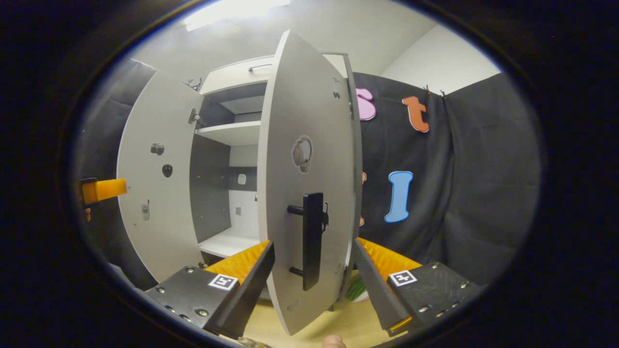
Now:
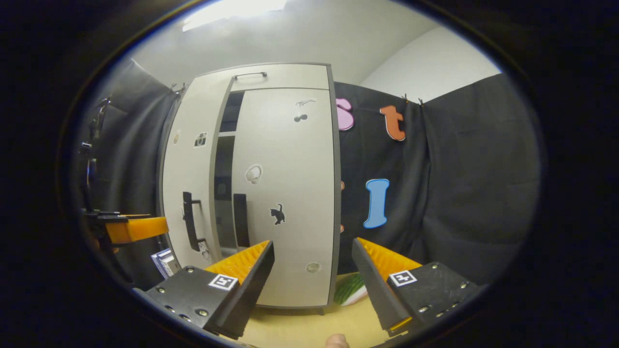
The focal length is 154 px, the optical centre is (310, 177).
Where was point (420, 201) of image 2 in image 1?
[443, 196]
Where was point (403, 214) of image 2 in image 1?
[426, 209]
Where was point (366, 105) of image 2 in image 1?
[388, 95]
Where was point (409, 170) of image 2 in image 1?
[433, 163]
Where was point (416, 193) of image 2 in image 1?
[439, 188]
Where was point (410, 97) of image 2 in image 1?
[431, 88]
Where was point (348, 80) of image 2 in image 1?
[368, 70]
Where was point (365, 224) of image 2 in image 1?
[386, 218]
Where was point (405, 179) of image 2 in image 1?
[428, 172]
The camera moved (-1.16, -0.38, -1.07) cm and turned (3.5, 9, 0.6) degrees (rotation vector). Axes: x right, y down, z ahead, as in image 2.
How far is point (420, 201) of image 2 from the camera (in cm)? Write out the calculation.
Same point in image 1: (443, 196)
Lens distortion: too large to triangulate
Depth ~ 84.2 cm
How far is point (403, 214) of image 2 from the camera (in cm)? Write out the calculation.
Same point in image 1: (426, 209)
Lens distortion: too large to triangulate
Depth ~ 83.9 cm
